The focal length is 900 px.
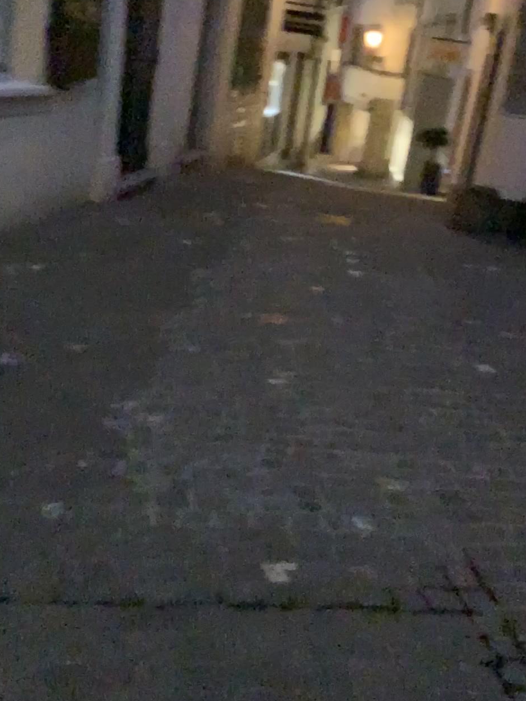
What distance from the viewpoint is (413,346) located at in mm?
4703

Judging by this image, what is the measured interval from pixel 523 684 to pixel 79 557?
1156 millimetres

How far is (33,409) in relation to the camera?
328cm

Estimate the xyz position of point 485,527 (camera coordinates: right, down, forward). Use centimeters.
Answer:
(72, 57, 294)

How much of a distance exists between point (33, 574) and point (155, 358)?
5.72ft

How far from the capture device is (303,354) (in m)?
4.34

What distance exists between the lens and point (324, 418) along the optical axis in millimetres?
3635

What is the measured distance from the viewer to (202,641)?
2.17 meters

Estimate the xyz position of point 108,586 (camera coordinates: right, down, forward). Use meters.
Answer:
(-0.39, 0.59, 2.32)

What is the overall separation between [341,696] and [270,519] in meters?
0.78

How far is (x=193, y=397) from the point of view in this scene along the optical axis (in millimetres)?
3626

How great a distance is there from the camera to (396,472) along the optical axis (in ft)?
10.7

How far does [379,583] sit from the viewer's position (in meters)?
2.55

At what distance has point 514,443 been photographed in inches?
143

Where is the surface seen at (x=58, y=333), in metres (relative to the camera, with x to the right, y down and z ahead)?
(-0.92, -0.08, 4.08)
